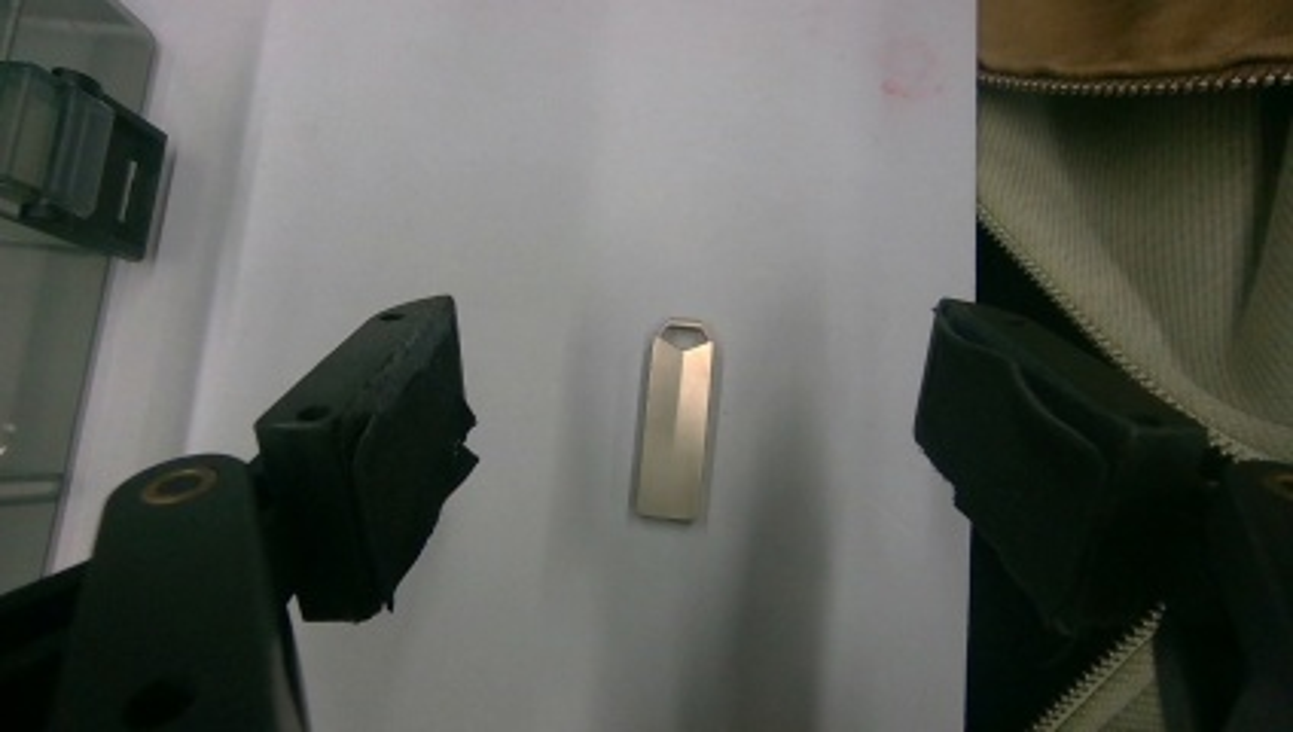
### Width of the USB stick please.
about 1.4 centimeters

### Next: overall length of the USB stick.
about 3.9 centimeters

### From where this photo was taken, how far away is the desk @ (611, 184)?
about 13.7 centimeters

